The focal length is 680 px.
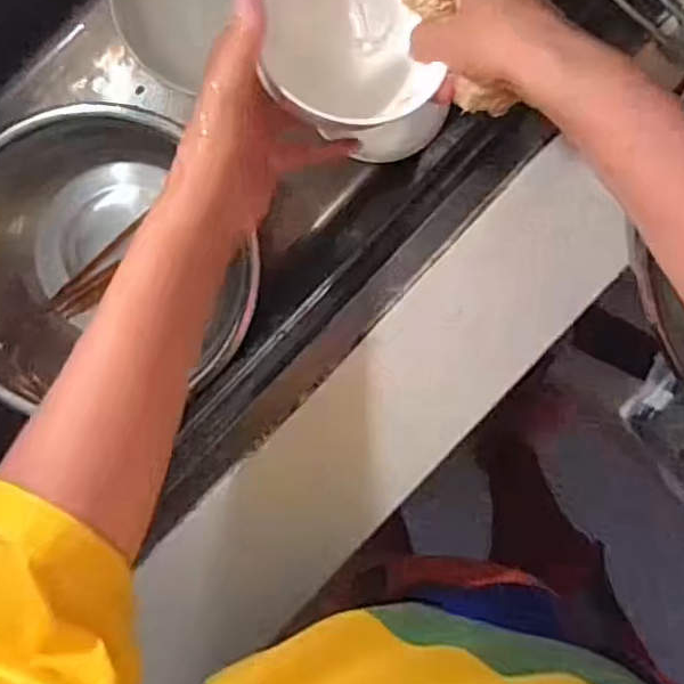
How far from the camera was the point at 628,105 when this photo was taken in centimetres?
27.2

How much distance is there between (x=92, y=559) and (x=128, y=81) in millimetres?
442

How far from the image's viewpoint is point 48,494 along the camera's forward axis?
1.050ft

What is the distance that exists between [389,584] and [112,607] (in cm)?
27.8

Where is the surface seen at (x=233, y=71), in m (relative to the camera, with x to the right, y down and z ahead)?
(-0.057, -0.141, 0.327)

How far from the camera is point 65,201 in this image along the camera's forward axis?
618 millimetres

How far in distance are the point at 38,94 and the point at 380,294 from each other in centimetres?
37.9

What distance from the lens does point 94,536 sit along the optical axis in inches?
12.72

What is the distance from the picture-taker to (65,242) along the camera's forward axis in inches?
24.88

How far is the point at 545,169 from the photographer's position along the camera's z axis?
432mm

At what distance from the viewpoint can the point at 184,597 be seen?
0.521 m

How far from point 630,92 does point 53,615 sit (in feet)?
1.069

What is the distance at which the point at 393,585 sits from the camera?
566 millimetres

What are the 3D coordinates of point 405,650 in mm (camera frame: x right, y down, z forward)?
(29, 133, 356)

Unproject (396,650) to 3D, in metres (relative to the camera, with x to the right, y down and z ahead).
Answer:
(0.025, 0.134, 0.357)

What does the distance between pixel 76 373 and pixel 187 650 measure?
26.5 cm

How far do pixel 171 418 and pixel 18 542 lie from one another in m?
0.083

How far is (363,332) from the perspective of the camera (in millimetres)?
466
